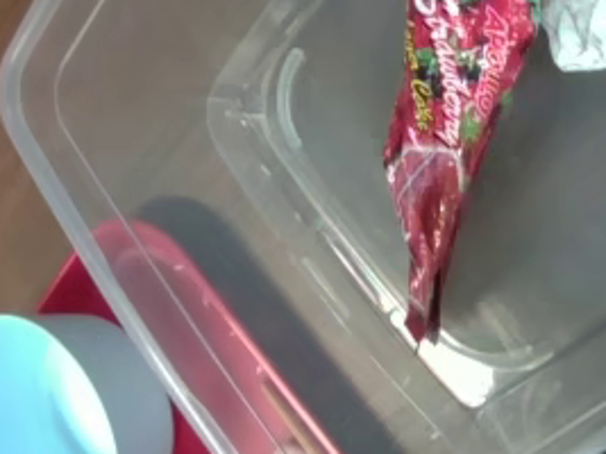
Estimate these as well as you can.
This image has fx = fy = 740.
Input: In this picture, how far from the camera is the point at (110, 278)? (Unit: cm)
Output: 22.6
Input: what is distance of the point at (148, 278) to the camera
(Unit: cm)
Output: 23.3
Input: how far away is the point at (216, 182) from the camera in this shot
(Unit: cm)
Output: 32.6
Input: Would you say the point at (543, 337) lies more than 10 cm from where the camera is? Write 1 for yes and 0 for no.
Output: 1
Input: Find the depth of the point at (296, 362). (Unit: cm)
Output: 31.8
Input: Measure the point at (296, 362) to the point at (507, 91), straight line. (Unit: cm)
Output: 15.1
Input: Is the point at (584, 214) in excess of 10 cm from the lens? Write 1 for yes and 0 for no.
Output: 1
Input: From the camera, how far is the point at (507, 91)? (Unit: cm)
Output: 22.8
